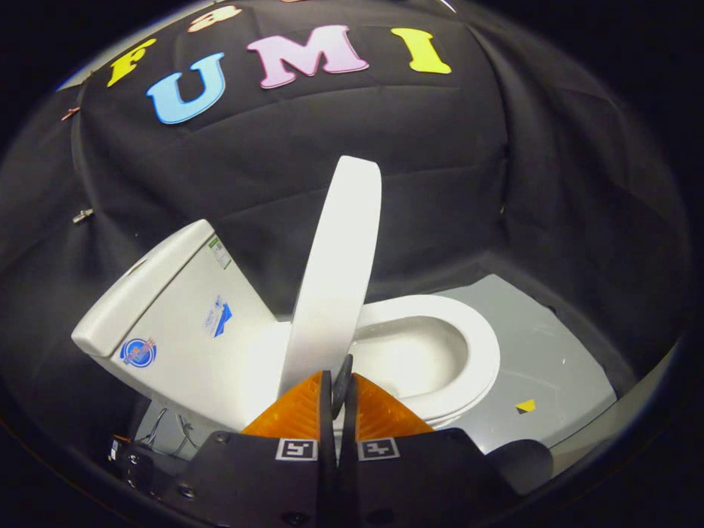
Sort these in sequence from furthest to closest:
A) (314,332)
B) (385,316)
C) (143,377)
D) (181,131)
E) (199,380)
(181,131), (385,316), (199,380), (143,377), (314,332)

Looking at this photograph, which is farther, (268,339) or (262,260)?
(262,260)

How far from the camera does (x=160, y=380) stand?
0.19 metres

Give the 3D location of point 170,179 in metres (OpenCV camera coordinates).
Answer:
(-0.624, -0.350, 0.638)

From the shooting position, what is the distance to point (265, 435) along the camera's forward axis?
6.9cm

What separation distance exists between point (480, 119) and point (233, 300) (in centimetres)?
94.6

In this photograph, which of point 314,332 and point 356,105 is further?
point 356,105

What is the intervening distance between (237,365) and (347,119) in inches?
29.88

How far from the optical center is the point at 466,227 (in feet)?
2.88

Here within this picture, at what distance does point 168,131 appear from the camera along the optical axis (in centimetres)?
53.8

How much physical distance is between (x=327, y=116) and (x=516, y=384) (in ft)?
3.34

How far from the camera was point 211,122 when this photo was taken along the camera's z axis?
560mm

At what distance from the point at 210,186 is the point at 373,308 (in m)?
0.68

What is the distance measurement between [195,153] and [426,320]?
857 mm

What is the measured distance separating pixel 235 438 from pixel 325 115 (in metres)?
0.80

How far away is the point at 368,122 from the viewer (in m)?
0.63

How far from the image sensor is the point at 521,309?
69.1 cm

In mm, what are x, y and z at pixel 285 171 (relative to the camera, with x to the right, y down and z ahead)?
(-202, -332, 695)

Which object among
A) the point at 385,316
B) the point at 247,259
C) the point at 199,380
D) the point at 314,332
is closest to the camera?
the point at 314,332

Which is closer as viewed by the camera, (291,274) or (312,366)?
(312,366)

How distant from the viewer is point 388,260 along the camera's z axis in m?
0.93

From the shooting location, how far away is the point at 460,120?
625mm

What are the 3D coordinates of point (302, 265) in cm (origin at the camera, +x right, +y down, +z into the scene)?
(-18.5, 0.7, 91.7)
